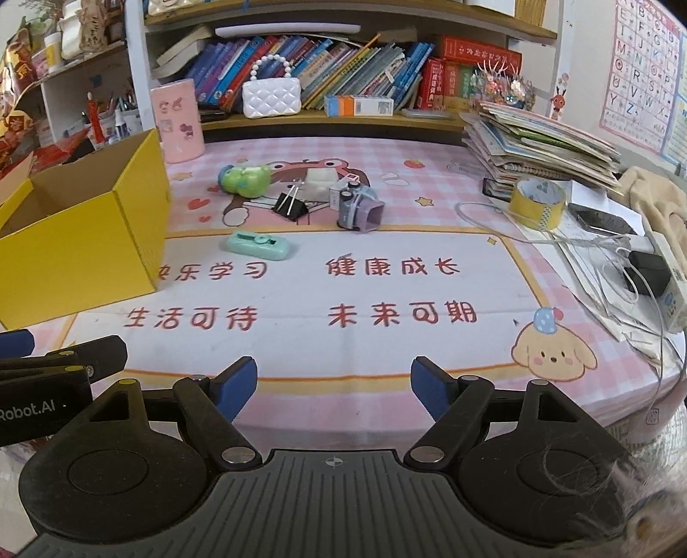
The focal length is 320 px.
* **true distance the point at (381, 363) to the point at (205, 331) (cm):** 14.8
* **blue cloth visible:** N
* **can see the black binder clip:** Y
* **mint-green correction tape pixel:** (259, 245)
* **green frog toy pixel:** (244, 178)
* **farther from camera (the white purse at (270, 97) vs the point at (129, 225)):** white purse at (270, 97)
